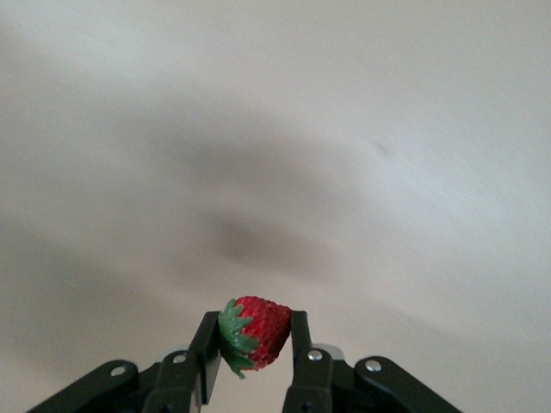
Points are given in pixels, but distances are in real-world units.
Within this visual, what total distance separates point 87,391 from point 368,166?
19.9cm

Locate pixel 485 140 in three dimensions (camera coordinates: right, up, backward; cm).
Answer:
(13.9, 4.5, -22.1)

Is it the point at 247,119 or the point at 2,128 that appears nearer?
the point at 247,119

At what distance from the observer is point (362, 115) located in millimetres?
228

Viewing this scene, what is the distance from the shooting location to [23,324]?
0.29 m

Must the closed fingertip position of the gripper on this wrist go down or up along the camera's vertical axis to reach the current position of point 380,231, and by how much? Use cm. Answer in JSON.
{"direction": "up", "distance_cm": 4.2}

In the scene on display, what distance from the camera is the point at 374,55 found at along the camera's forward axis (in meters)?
0.22

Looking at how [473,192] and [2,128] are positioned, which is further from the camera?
[2,128]

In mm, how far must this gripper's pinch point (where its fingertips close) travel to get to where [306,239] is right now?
97

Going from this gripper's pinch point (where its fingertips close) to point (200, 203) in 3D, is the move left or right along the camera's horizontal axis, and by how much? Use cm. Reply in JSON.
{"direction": "left", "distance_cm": 4.8}

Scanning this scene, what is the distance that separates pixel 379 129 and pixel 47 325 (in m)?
0.32

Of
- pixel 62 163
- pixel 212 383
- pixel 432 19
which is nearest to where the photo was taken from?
pixel 212 383

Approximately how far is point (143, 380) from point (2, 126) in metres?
0.27

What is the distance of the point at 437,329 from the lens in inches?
9.63

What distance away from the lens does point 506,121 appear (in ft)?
0.71

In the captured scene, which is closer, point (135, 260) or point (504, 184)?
point (504, 184)

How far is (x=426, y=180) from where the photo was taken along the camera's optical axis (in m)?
0.23

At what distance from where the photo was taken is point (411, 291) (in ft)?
0.80

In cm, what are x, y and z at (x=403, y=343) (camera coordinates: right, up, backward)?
(9.5, -10.3, -25.0)

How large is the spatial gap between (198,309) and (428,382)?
0.613 ft

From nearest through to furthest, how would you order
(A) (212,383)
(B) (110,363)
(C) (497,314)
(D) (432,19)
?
(B) (110,363), (A) (212,383), (D) (432,19), (C) (497,314)

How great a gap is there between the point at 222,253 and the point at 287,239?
5.2 cm

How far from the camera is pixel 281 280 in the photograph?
255 millimetres

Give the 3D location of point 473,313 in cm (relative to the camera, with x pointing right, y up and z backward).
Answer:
(14.2, -7.7, -23.9)

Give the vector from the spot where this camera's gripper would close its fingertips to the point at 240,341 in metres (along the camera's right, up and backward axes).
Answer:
(-0.004, 0.006, 0.030)

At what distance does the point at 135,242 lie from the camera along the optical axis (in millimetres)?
266

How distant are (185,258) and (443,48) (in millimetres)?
236
